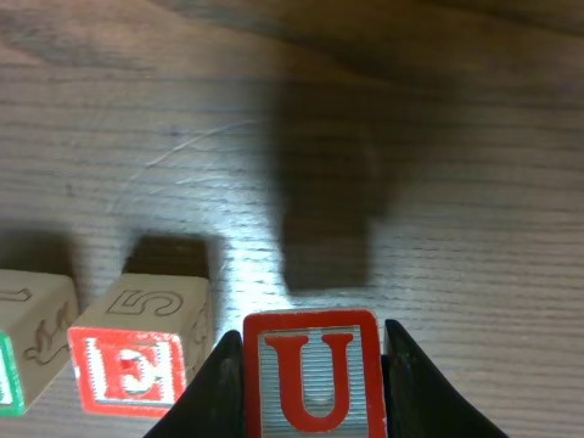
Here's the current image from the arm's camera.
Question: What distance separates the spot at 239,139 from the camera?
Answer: about 11.4 cm

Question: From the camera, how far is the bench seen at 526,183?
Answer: about 11.3 cm

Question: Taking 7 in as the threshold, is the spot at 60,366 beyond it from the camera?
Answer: no

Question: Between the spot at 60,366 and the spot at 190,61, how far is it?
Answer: about 10.4 cm

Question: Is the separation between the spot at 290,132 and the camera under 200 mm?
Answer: yes

